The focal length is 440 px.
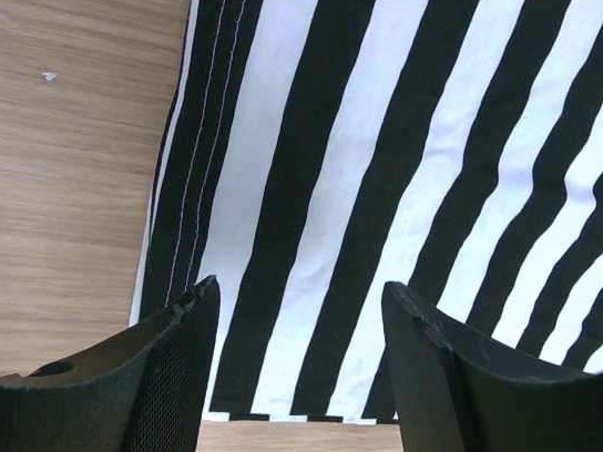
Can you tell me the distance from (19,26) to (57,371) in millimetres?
115

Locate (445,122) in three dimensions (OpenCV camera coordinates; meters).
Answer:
(0.058, -0.042, 0.174)

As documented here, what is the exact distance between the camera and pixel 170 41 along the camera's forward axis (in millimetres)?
146

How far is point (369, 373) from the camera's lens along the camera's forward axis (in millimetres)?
210

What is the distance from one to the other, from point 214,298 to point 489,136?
129 millimetres

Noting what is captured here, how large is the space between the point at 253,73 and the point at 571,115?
0.137m

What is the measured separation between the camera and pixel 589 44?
176mm

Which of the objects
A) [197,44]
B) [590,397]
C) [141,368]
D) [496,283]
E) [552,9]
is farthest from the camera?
[496,283]

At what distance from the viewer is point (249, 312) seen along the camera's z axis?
185 mm

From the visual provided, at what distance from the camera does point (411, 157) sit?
176 millimetres

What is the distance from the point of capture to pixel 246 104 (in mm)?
156

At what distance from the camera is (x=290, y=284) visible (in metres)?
0.184

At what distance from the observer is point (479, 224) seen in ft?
0.637

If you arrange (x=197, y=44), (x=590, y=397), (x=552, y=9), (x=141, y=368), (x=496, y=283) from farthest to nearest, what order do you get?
(x=496, y=283)
(x=552, y=9)
(x=197, y=44)
(x=141, y=368)
(x=590, y=397)

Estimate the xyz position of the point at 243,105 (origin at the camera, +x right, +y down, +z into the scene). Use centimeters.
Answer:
(-2.1, -4.3, 15.6)

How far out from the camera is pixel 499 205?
7.58 inches

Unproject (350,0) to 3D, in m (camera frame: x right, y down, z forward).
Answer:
(0.017, -0.079, 0.153)

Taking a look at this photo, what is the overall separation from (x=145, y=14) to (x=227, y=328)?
12.1 centimetres

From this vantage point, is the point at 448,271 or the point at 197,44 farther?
the point at 448,271

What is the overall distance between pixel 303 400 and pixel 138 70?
0.519 ft

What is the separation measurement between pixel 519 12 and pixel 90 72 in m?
0.158

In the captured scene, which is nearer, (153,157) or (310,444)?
(153,157)

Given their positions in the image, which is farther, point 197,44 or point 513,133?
point 513,133
